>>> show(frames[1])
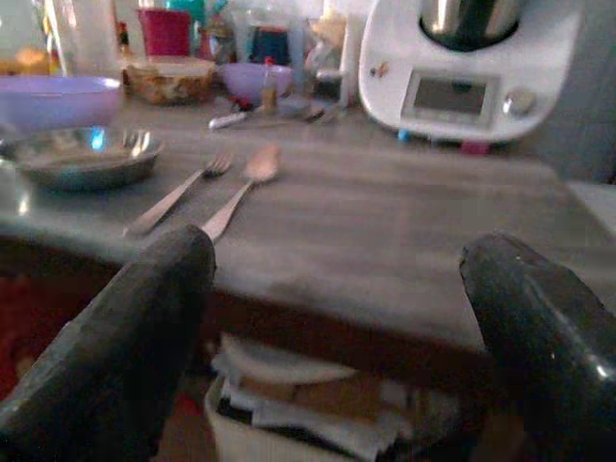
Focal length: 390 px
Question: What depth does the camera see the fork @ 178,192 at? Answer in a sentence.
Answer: The depth of the fork @ 178,192 is 32.1 centimetres.

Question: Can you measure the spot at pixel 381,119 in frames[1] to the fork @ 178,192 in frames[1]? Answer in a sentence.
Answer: The distance from the spot at pixel 381,119 in frames[1] to the fork @ 178,192 in frames[1] is 33.6 centimetres.

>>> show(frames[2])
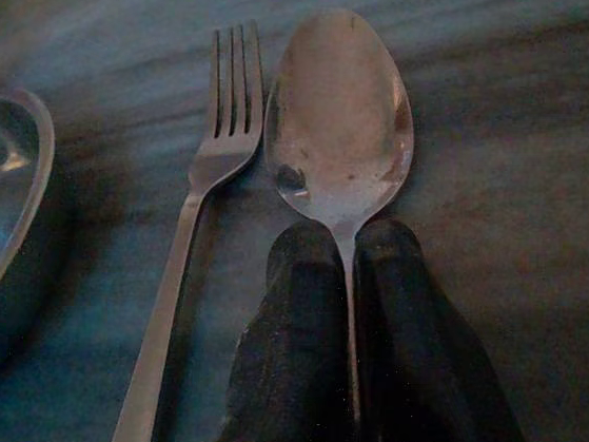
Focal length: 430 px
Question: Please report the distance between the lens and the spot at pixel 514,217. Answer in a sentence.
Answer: The z-distance from the camera to the spot at pixel 514,217 is 9.1 centimetres.

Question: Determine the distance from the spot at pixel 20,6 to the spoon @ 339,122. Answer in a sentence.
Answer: A string stretched from the spot at pixel 20,6 to the spoon @ 339,122 would measure 27.0 centimetres.

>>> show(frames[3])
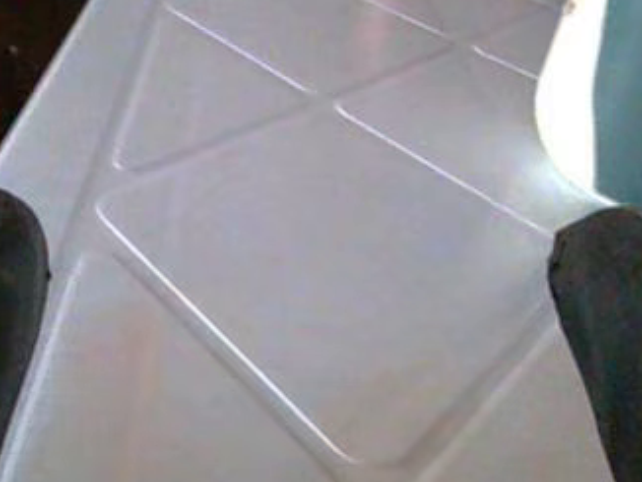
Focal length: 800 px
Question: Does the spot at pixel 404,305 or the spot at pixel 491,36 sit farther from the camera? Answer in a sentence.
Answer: Between the spot at pixel 404,305 and the spot at pixel 491,36, the one lying at greater depth is the spot at pixel 491,36.

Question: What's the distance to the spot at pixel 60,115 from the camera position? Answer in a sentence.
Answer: Relative to the camera, the spot at pixel 60,115 sits at a depth of 23.3 centimetres.

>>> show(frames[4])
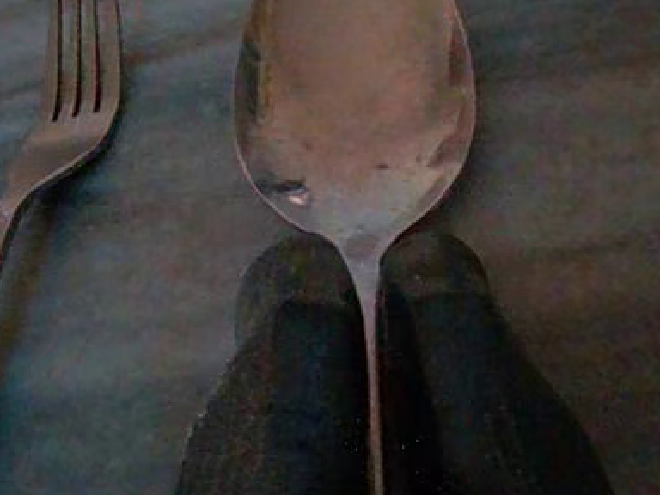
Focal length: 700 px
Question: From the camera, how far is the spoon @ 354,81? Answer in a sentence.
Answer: From where the picture was taken, the spoon @ 354,81 is about 11.5 centimetres away.

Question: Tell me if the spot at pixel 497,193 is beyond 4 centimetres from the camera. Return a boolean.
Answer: true

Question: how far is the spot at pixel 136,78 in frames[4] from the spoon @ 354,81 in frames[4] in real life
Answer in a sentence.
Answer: A string stretched from the spoon @ 354,81 in frames[4] to the spot at pixel 136,78 in frames[4] would measure 5.6 centimetres.

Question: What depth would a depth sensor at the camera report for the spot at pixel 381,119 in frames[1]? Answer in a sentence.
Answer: The estimated depth of the spot at pixel 381,119 in frames[1] from the camera is 55.2 centimetres.

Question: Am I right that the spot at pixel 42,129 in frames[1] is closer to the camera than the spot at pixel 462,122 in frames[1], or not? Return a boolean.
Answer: true

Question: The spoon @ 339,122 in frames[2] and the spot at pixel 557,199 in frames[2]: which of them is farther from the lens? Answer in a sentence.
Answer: As for the spoon @ 339,122 in frames[2] and the spot at pixel 557,199 in frames[2], the farther away is the spoon @ 339,122 in frames[2].

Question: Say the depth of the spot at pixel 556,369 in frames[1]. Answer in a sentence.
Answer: From the lens, the spot at pixel 556,369 in frames[1] is about 6.4 centimetres away.

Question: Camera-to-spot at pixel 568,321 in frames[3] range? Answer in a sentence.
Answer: Relative to the camera, the spot at pixel 568,321 in frames[3] sits at a depth of 10.2 centimetres.

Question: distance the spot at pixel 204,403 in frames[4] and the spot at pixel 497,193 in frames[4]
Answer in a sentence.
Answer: The segment joining the spot at pixel 204,403 in frames[4] and the spot at pixel 497,193 in frames[4] has a length of 5.3 centimetres.

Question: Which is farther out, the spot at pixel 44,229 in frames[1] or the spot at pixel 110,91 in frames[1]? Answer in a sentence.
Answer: Between the spot at pixel 44,229 in frames[1] and the spot at pixel 110,91 in frames[1], the one lying at greater depth is the spot at pixel 110,91 in frames[1].

